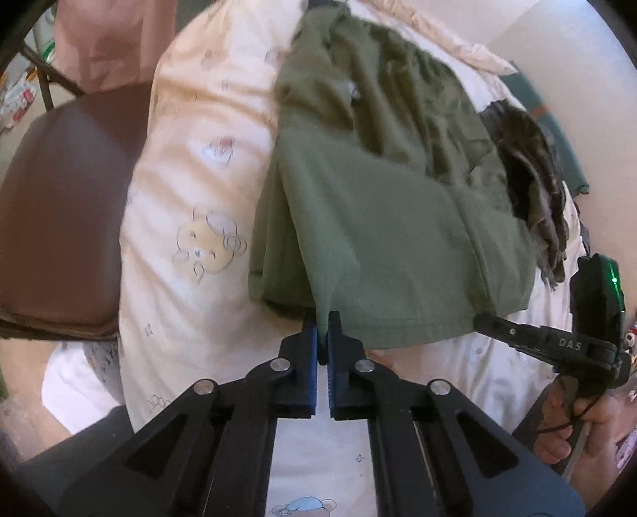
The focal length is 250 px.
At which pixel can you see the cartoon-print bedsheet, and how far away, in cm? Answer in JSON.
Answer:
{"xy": [191, 191], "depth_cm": 17.8}

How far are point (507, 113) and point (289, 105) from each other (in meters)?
0.602

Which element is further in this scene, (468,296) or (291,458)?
(468,296)

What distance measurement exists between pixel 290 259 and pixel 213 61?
0.250 metres

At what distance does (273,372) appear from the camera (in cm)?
7.3

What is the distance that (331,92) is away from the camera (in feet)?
0.709

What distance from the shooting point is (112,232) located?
0.543 feet

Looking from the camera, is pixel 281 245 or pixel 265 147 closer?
pixel 281 245

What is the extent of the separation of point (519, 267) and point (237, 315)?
36.3cm

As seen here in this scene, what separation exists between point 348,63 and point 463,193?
0.229m

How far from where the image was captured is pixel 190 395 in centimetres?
5.8

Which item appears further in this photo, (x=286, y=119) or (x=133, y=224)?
(x=286, y=119)

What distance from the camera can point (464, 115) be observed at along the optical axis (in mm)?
397

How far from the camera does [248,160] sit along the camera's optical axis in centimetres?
20.2

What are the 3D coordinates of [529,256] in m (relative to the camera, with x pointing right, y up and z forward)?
(0.331, 0.000, 0.282)

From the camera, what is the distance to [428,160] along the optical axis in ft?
0.905

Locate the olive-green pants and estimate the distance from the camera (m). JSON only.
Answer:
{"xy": [398, 247], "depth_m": 0.169}

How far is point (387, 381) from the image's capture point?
0.227 feet

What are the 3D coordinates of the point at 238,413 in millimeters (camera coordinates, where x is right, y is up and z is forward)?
(-22, -43, 54)
